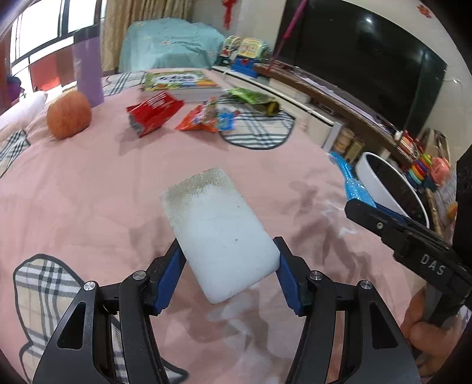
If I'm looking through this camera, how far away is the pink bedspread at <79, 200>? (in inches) Around 5.9 inches.
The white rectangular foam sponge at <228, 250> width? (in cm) Around 4.6 centimeters.
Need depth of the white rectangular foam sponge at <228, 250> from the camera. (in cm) Around 9.4 centimeters.
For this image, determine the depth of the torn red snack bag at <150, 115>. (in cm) Around 20.9 centimeters.
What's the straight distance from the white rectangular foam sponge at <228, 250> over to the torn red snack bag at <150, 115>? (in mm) Around 204 millimeters.
